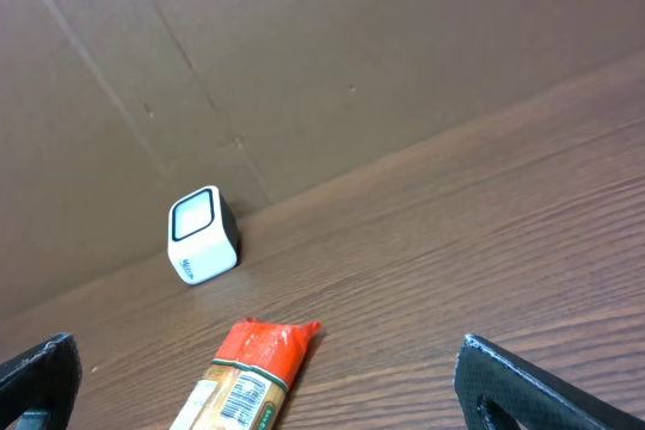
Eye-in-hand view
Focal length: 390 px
If I'm the end effector, what's the offset to the orange-ended packet from my fingertips?
=> left by 2.3cm, down by 17.9cm, forward by 13.7cm
